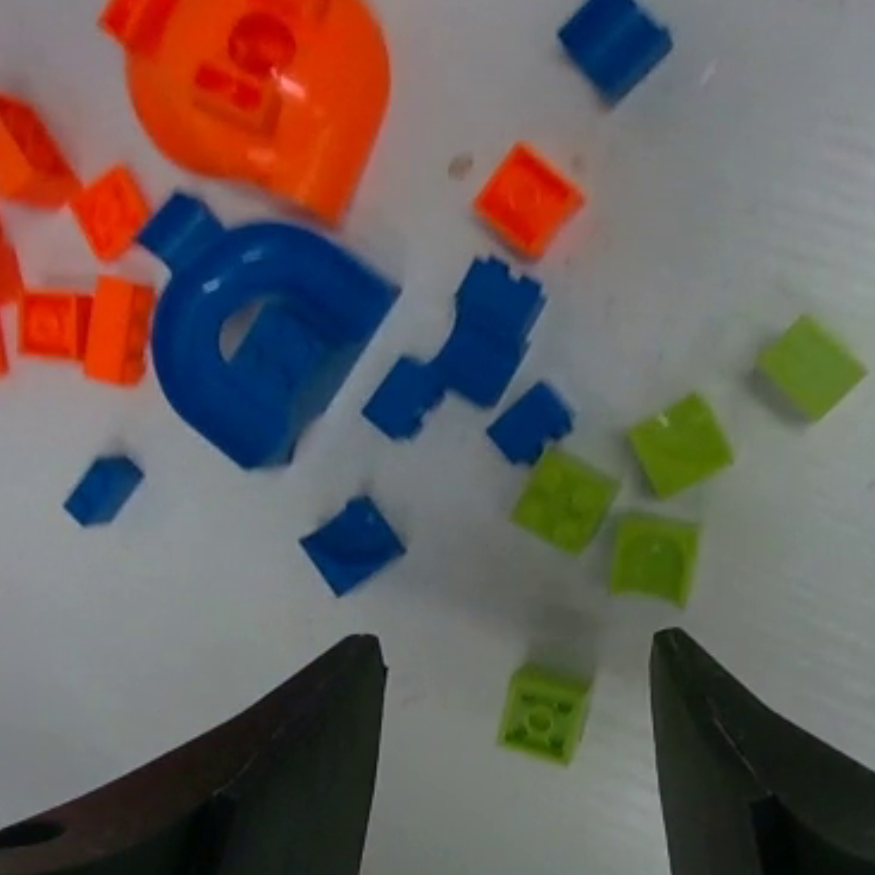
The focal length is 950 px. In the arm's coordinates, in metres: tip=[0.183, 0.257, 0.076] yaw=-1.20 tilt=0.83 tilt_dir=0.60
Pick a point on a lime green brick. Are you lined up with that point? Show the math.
Lime green brick: pixel (656, 547)
Going straight down, the gripper lands at: (585, 601)
Error right in the image ≈ 0.017 m
Error up in the image ≈ 0.013 m
Image right, in the arm's axes = (cos(yaw), sin(yaw)) = (cos(-1.20), sin(-1.20)) = (0.362, -0.932)
Image up, in the arm's axes = (-sin(yaw), cos(yaw)) = (0.932, 0.362)
Move = error right × image right + error up × image up = 0.017 × (0.362, -0.932) + 0.013 × (0.932, 0.362) = (0.018, -0.011) m
Target = tip + move = (0.183, 0.257) + (0.018, -0.011) = (0.201, 0.246) m
Length of the move = √(0.018² + (-0.011)²) = 0.021 m
Lined up (within 0.02 m)? 0.021 ≥ 0.02, so no
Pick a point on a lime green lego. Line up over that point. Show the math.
Lime green lego: pixel (678, 444)
Going straight down, the gripper lands at: (585, 601)
Error right in the image ≈ 0.022 m
Error up in the image ≈ 0.033 m
Image right, in the arm's axes = (cos(yaw), sin(yaw)) = (cos(-1.20), sin(-1.20)) = (0.362, -0.932)
Image up, in the arm's axes = (-sin(yaw), cos(yaw)) = (0.932, 0.362)
Move = error right × image right + error up × image up = 0.022 × (0.362, -0.932) + 0.033 × (0.932, 0.362) = (0.039, -0.009) m
Target = tip + move = (0.183, 0.257) + (0.039, -0.009) = (0.222, 0.248) m
Length of the move = √(0.039² + (-0.009)²) = 0.040 m
Lined up to begin with (within 0.02 m)? 0.040 ≥ 0.02, so no
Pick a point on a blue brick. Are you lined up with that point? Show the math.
Blue brick: pixel (616, 44)
Going straight down, the gripper lands at: (585, 601)
Error right in the image ≈ 0.010 m
Error up in the image ≈ 0.110 m
Image right, in the arm's axes = (cos(yaw), sin(yaw)) = (cos(-1.20), sin(-1.20)) = (0.362, -0.932)
Image up, in the arm's axes = (-sin(yaw), cos(yaw)) = (0.932, 0.362)
Move = error right × image right + error up × image up = 0.010 × (0.362, -0.932) + 0.110 × (0.932, 0.362) = (0.106, 0.030) m
Target = tip + move = (0.183, 0.257) + (0.106, 0.030) = (0.289, 0.287) m
Length of the move = √(0.106² + 0.030²) = 0.110 m
Lined up (within 0.02 m)? 0.110 ≥ 0.02, so no
